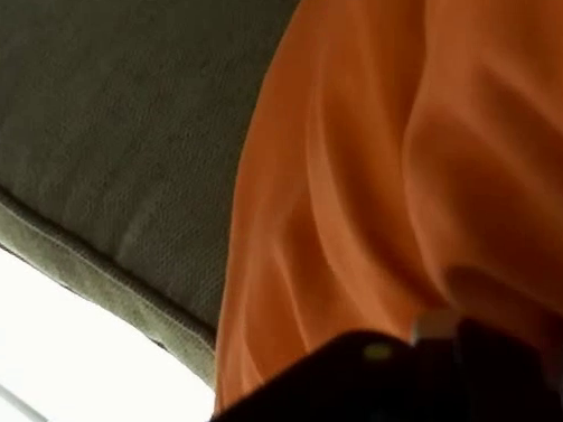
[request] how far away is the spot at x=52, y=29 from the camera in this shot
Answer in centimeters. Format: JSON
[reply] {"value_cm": 51.3}
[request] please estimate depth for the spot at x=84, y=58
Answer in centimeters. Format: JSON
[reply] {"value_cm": 50.0}
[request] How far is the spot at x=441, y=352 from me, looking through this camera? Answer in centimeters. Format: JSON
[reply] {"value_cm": 12.6}
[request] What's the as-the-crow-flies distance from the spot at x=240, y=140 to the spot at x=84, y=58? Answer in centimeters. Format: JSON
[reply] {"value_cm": 11.5}
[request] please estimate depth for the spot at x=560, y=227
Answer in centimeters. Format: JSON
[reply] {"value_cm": 12.4}
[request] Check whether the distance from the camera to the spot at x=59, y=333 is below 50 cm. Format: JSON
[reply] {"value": false}
